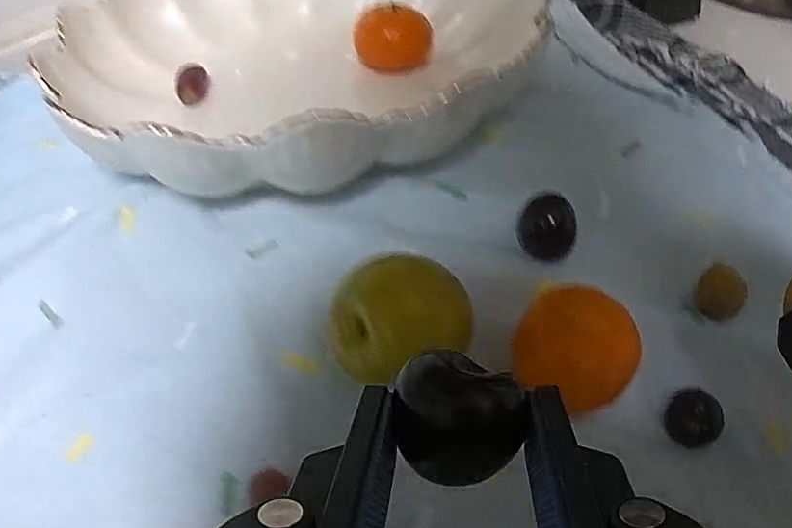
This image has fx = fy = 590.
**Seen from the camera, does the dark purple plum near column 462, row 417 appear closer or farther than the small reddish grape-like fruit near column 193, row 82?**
closer

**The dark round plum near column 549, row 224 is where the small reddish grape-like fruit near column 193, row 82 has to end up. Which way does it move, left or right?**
right

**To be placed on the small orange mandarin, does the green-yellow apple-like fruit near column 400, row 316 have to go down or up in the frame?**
up

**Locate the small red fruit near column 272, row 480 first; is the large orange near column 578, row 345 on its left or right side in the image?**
right

